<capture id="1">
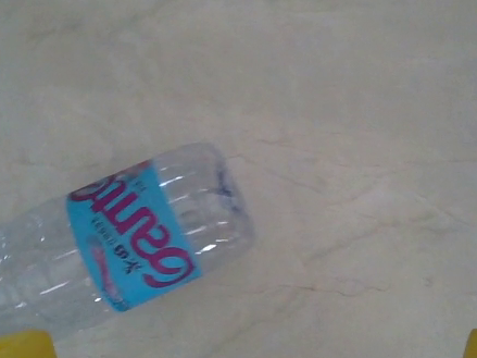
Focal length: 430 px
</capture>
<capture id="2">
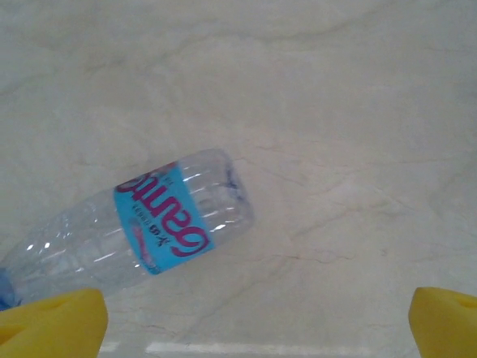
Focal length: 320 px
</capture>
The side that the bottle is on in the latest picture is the left.
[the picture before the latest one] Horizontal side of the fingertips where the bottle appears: left
